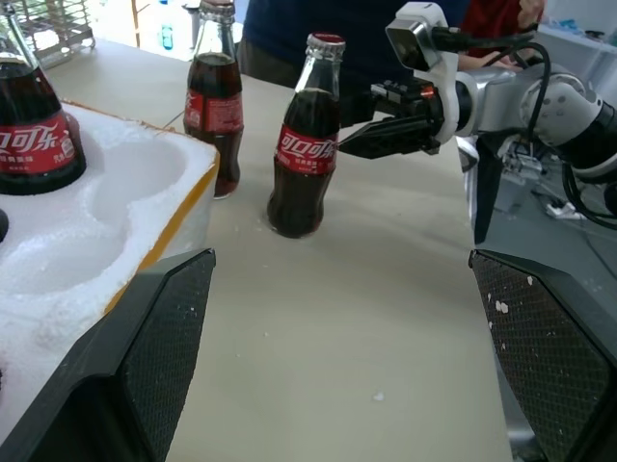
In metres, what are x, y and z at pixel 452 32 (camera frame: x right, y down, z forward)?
(0.113, -0.159, 0.293)

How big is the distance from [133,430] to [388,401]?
0.228 metres

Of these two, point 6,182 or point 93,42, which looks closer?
point 6,182

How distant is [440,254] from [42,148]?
1.127ft

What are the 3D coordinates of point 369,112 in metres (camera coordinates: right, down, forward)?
(0.063, -0.125, 0.387)

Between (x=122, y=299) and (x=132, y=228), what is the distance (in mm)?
145

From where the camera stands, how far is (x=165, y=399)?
0.069m

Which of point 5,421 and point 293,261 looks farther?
point 293,261

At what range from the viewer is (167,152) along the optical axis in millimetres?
264

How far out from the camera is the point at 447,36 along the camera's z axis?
0.294 meters

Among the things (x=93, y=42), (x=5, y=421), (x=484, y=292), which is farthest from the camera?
(x=93, y=42)

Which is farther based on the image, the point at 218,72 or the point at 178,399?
the point at 218,72

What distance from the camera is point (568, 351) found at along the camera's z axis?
0.065 metres

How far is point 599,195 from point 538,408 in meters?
0.409

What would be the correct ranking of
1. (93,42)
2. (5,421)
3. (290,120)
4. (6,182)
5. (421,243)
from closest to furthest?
(5,421) → (6,182) → (290,120) → (421,243) → (93,42)

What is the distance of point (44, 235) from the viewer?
0.212 m

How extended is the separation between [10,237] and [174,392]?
19.8 centimetres

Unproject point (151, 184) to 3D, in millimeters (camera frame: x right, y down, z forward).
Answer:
(-102, -32, 247)

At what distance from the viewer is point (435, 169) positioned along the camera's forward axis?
523 millimetres

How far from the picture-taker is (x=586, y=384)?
61mm

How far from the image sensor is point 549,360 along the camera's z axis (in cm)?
7.0

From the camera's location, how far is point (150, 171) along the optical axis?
254 millimetres
